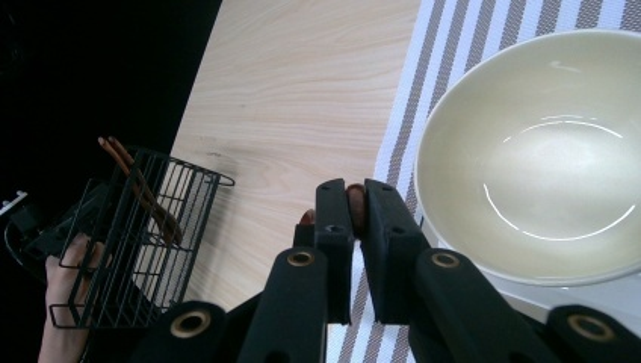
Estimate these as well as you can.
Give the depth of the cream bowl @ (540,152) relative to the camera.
7.9 inches
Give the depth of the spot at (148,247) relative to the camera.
23.7 inches
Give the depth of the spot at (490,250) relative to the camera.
6.9 inches
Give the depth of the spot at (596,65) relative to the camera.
6.2 inches
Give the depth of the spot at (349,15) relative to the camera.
15.0 inches
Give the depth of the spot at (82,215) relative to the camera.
17.8 inches
